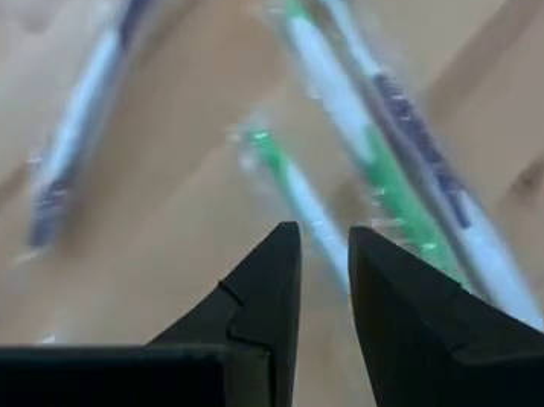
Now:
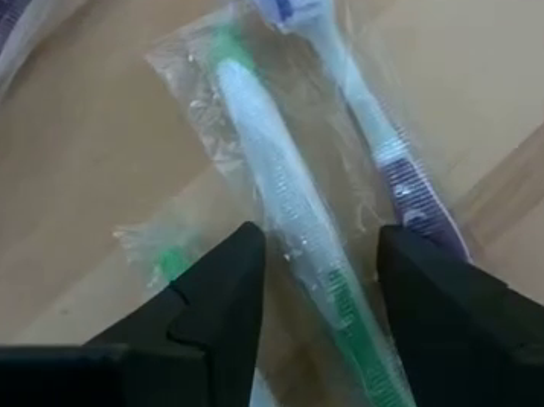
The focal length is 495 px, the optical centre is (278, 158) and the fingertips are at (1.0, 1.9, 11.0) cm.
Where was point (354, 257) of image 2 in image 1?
[376, 122]
